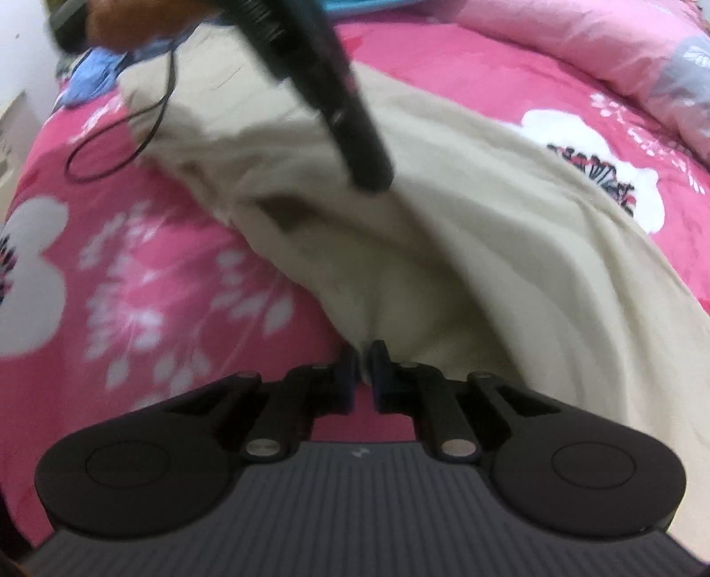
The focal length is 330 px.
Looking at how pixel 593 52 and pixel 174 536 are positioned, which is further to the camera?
pixel 593 52

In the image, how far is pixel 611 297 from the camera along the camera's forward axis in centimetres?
14.3

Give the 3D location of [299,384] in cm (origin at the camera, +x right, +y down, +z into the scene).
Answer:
(-1.6, 2.8, 8.5)

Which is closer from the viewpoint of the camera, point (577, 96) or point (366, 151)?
point (366, 151)

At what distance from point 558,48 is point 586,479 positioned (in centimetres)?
52.9

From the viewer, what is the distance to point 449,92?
0.29 meters

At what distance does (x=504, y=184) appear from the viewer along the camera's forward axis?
0.655 ft

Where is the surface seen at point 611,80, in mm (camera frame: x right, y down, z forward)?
(346, -278, 294)

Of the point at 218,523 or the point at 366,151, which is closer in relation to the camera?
the point at 218,523

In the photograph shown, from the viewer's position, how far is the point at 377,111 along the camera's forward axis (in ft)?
0.84

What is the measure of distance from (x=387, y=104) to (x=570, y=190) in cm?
16.9

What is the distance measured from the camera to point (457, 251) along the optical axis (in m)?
0.16

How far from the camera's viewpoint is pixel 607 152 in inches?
9.59

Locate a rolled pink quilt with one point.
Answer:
(621, 53)

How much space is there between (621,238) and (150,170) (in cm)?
37.9

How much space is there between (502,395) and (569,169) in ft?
0.69

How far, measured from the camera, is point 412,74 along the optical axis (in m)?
0.32

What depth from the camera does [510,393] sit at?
78 millimetres
